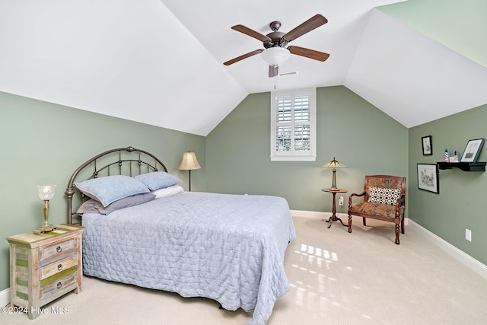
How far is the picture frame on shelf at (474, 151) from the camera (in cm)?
256.2
